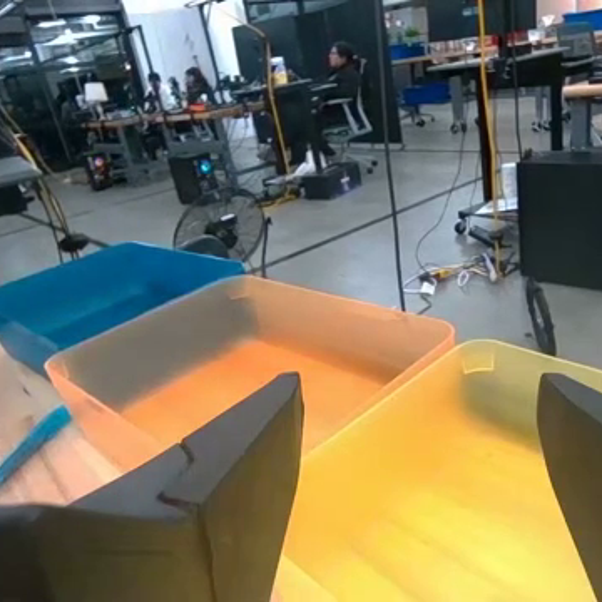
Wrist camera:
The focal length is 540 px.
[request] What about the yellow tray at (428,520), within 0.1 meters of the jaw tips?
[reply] nope
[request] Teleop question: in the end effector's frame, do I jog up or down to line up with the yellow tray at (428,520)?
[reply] down
